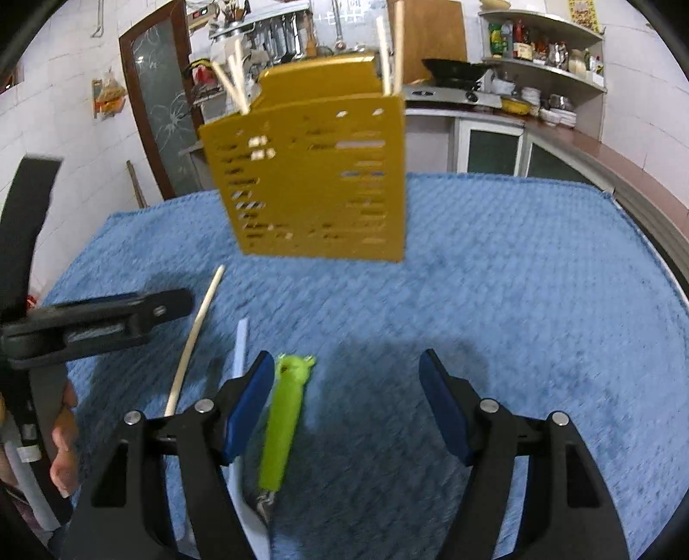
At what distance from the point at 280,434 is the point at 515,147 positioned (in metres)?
1.245

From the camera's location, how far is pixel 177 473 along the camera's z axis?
0.336 feet

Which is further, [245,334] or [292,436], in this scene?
[245,334]

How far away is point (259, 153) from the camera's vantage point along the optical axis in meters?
0.167

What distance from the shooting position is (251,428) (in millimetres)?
80

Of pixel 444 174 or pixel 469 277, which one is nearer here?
pixel 469 277

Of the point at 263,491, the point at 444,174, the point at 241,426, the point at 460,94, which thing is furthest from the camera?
the point at 460,94

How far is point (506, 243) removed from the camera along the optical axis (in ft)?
0.715

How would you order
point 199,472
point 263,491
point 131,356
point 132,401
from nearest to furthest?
point 199,472 < point 263,491 < point 132,401 < point 131,356

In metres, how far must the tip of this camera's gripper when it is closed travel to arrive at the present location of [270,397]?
0.056

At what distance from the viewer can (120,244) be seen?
0.315m

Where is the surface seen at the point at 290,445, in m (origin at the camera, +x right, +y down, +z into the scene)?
(-0.029, 0.084, 0.117)

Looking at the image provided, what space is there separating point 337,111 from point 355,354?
0.151m

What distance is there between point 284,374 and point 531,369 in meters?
0.151

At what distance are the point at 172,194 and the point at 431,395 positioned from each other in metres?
2.320

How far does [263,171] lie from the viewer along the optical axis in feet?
0.581

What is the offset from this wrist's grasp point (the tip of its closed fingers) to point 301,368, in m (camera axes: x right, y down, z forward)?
(-0.026, 0.011, 0.013)

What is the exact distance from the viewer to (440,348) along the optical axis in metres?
0.153

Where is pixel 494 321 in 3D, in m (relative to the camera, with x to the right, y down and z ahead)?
(0.102, 0.026, 0.161)

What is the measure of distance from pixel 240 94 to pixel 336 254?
0.179 m

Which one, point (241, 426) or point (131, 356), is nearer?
point (241, 426)

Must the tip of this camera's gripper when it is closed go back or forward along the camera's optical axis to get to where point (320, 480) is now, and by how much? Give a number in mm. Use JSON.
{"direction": "back", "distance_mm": 25}

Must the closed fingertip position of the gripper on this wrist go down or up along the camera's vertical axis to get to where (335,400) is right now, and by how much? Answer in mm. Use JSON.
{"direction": "down", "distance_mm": 28}

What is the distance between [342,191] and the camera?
18.1cm

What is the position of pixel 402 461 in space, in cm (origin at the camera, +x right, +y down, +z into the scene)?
(2.8, 8.9, 10.8)

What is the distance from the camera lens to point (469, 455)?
58 millimetres

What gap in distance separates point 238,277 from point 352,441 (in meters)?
0.165
